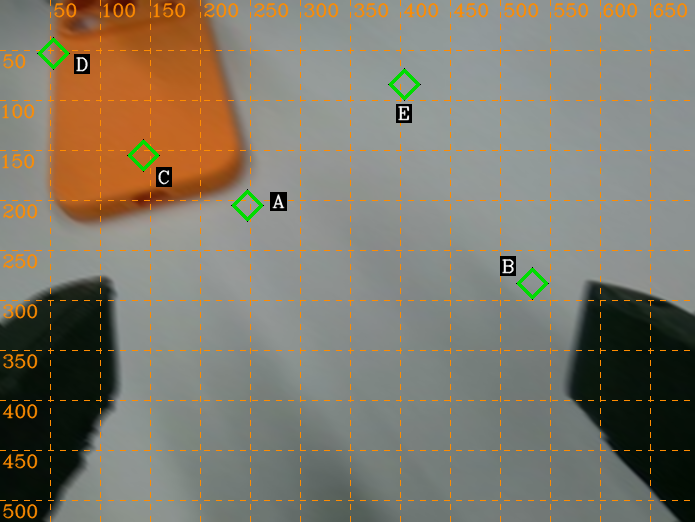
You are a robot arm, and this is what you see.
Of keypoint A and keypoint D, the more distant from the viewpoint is keypoint D.
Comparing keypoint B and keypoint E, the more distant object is keypoint E.
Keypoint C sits 19.3 cm from the camera.
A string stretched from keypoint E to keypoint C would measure 11.6 cm.
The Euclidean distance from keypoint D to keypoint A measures 13.3 cm.
